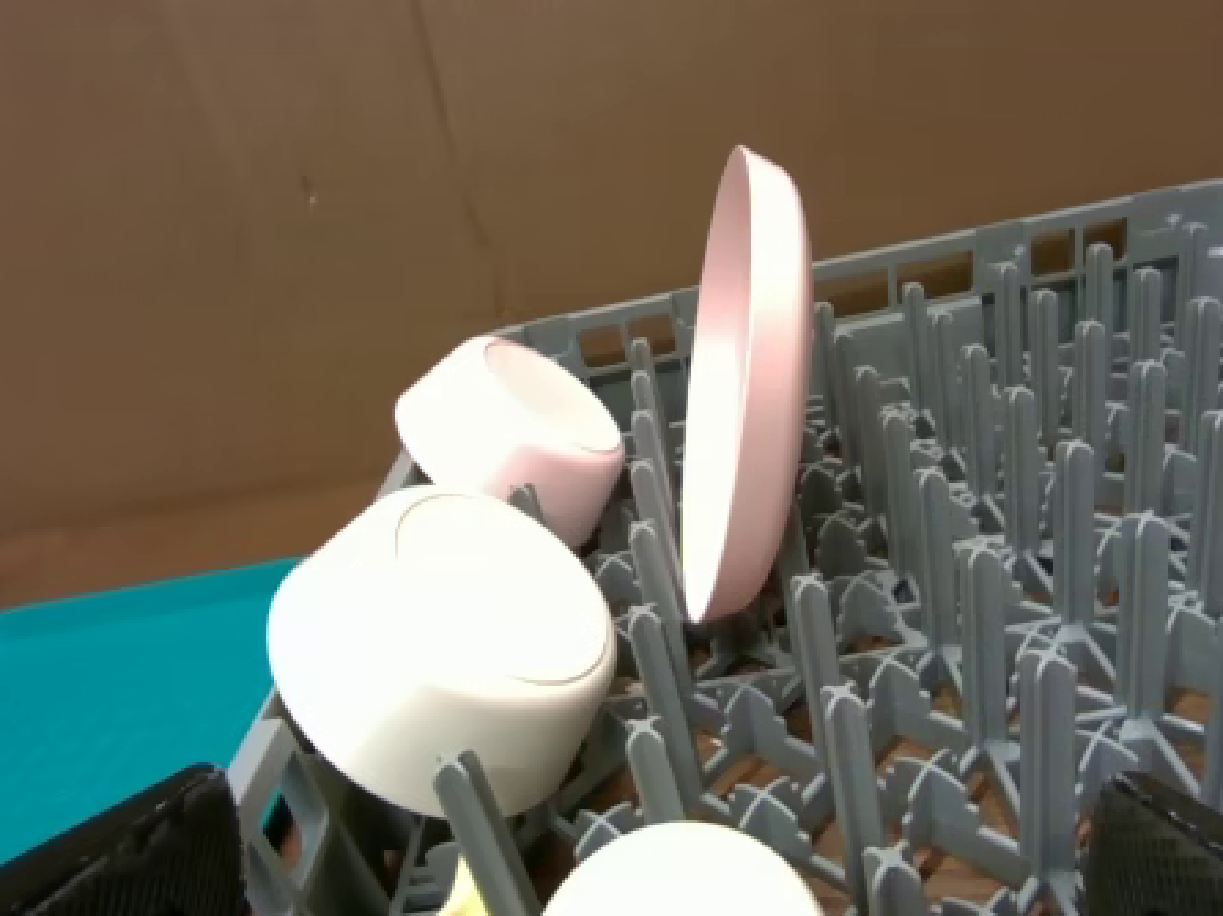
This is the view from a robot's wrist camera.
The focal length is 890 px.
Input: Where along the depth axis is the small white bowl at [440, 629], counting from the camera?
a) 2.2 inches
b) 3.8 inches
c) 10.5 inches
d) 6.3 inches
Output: c)
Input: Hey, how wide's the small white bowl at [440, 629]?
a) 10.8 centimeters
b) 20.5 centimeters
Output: a)
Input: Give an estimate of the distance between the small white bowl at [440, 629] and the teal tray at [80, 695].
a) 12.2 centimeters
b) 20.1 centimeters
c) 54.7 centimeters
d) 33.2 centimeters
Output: d)
